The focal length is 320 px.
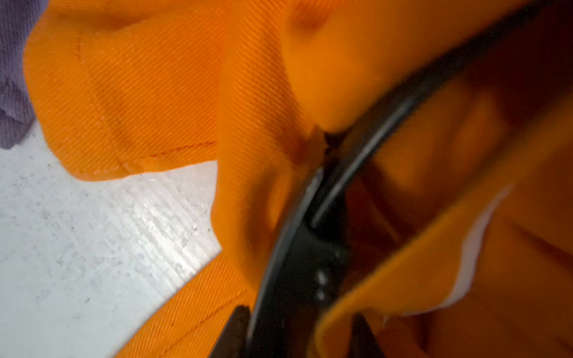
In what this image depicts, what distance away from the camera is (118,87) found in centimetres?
10.7

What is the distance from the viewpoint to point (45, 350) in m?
0.15

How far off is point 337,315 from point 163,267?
0.274 ft

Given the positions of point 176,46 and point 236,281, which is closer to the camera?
point 176,46

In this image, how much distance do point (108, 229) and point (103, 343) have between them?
0.04 m

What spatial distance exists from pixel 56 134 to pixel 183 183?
0.05 metres

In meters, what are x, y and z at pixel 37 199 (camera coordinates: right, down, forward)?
(-0.105, 0.007, 0.140)

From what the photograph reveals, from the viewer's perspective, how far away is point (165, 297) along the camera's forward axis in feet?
0.46

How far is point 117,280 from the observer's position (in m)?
0.14

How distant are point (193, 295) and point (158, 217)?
33mm

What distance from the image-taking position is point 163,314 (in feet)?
0.45

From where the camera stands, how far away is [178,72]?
0.11 meters

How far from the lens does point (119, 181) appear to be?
0.14m

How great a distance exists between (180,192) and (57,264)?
0.06 m

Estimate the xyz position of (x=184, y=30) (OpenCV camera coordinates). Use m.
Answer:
(-0.034, -0.047, 0.103)

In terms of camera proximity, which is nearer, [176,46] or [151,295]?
[176,46]

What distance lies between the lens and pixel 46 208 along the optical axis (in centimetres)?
14.0

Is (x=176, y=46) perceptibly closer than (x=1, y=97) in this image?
Yes

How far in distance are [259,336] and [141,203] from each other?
0.08m

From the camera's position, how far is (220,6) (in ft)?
0.34

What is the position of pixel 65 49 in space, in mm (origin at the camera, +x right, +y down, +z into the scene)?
(-75, -42, 107)
